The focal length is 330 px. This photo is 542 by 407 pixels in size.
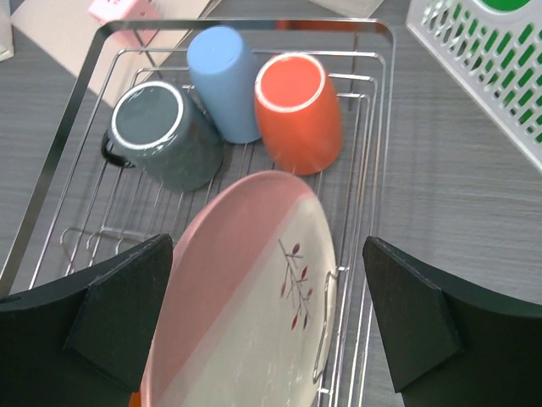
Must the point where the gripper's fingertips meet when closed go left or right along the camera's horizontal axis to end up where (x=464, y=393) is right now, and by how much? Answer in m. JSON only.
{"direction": "right", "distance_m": 0.047}

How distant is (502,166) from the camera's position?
0.342m

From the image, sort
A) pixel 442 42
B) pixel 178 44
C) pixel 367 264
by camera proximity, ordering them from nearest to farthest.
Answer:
pixel 367 264
pixel 442 42
pixel 178 44

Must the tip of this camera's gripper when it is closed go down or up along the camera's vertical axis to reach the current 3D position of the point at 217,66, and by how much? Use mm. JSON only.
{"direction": "up", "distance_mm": 135}

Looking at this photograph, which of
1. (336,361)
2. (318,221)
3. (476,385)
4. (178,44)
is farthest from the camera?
(178,44)

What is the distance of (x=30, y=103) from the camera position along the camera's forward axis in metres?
0.488

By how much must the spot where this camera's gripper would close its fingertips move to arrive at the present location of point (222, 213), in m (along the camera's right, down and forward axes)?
(-0.025, -0.012, 0.036)

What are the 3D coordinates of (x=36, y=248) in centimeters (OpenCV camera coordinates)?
(-29.7, 5.6, 41.4)

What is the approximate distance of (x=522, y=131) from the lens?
0.331 m

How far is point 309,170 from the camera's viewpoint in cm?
34.9

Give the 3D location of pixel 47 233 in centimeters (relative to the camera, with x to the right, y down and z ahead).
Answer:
(-28.5, 3.8, 41.7)

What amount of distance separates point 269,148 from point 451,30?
236 millimetres

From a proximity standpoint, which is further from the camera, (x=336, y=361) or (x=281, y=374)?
(x=336, y=361)

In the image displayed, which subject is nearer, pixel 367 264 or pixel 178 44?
pixel 367 264

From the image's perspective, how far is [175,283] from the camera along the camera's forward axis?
0.510 ft

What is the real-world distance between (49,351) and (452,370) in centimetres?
8.9

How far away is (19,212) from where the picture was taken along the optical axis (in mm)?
434

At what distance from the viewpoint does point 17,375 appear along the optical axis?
0.062 metres

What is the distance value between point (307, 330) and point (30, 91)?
0.527m

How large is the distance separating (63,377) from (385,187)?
336 millimetres

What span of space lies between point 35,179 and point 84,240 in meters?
0.126

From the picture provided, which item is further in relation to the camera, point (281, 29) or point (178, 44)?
point (178, 44)

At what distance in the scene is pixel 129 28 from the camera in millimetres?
353

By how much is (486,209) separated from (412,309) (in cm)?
29.6

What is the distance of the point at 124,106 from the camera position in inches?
12.13

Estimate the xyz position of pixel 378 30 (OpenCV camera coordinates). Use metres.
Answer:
(0.094, -0.153, 0.293)

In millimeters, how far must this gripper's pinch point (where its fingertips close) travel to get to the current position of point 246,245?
60
